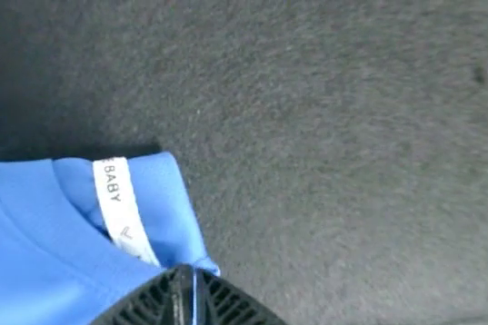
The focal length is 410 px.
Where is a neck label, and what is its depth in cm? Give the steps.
Pixel: (115, 204)
Opposite edges: (104, 158), (136, 256)
Apparent size = √((136 − 104)² + (256 − 158)²) = 103 px
Real size ≈ 3.9 cm
Depth = focal length × real size ÷ apparent size = 410 × 3.9 ÷ 103 = 15.5 cm
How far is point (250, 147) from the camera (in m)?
0.162
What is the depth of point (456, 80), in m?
0.158
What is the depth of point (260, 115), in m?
0.160
